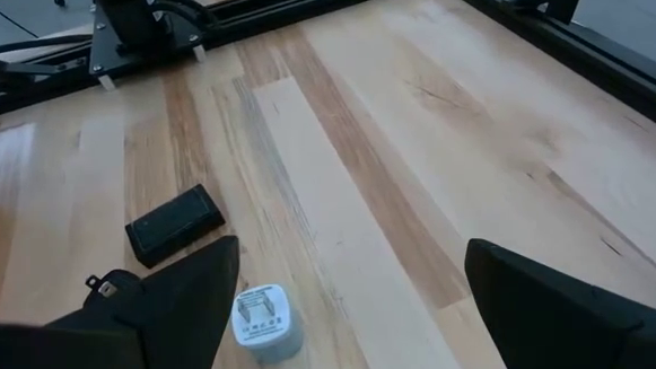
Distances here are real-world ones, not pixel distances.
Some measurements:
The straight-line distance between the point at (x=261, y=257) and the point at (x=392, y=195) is 102mm.
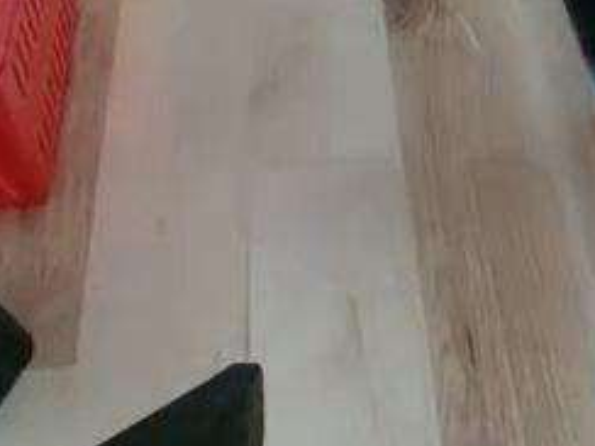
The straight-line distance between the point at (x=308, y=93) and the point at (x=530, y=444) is 124mm.
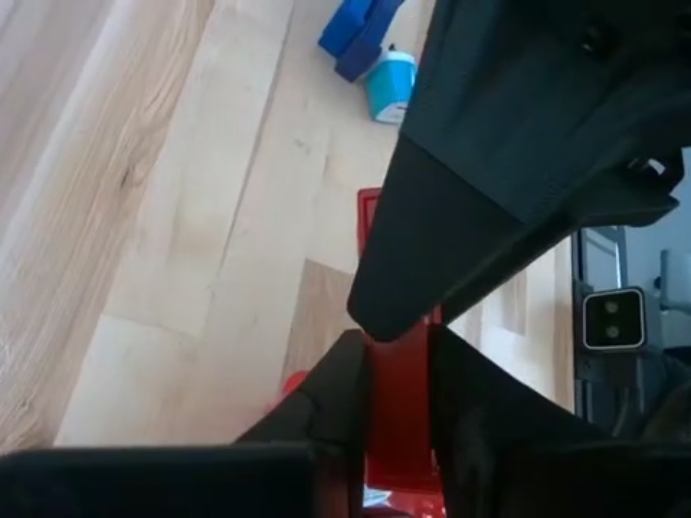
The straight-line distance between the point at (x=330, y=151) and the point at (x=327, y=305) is 96mm.
